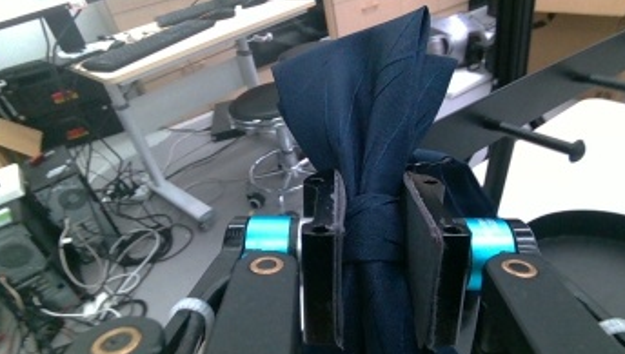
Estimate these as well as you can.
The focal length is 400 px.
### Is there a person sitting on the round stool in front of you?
No, it's empty.

### I want the one farther from the camera, the surface at <315, 138> or the surface at <77, 322>.
The surface at <77, 322>.

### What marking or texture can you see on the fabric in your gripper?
It has thin lines or creases running across its surface.

### Depth estimate for the bunched navy blue cloth at pixel <375, 97>, please. Answer in m.
0.11 m.

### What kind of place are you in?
A cluttered lab or workshop.

